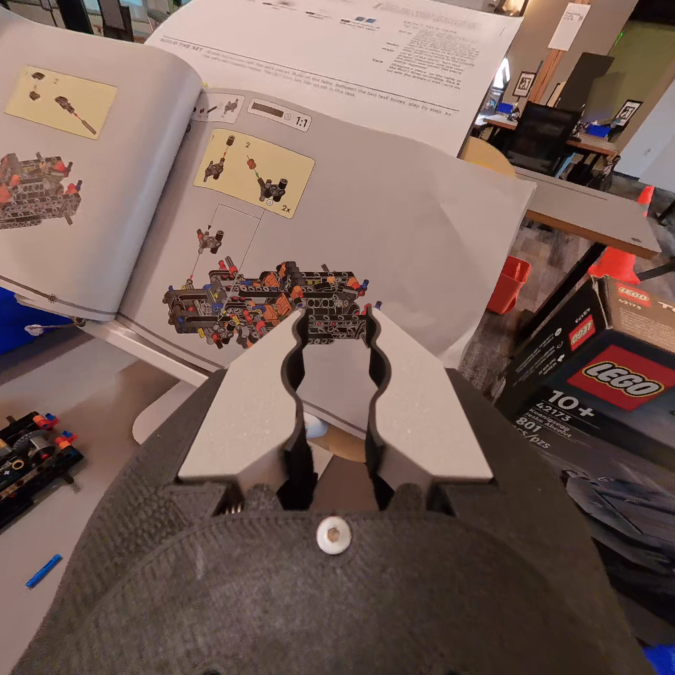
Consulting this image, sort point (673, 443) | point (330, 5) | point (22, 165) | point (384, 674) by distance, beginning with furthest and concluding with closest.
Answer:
point (330, 5) > point (22, 165) > point (673, 443) > point (384, 674)

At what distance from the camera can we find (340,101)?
20.9 centimetres

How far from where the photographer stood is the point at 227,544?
48mm

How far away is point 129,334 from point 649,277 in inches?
155.07

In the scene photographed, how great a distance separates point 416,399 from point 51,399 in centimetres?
46.5

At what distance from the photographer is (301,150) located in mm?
198

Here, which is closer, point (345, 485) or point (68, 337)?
point (345, 485)

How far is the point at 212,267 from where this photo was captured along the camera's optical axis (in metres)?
0.202

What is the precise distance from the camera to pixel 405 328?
184mm

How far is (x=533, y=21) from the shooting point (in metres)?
4.431

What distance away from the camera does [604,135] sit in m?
3.607

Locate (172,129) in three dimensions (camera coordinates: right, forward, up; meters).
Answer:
(-0.120, 0.210, 0.152)

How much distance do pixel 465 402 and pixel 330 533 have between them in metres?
0.051

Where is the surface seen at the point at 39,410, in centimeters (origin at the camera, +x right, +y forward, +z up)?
(-35.4, 34.1, -8.7)

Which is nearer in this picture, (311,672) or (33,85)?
(311,672)

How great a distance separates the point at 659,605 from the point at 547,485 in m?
0.409

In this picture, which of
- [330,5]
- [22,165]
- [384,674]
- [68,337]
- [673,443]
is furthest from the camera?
[68,337]

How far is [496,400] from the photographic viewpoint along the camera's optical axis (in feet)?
0.908

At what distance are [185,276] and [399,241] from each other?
15.2cm

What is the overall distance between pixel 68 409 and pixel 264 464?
0.422m

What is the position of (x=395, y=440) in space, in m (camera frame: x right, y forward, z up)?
(0.015, 0.070, -0.025)

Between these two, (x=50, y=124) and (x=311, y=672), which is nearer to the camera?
(x=311, y=672)

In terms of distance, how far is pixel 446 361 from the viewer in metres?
0.177
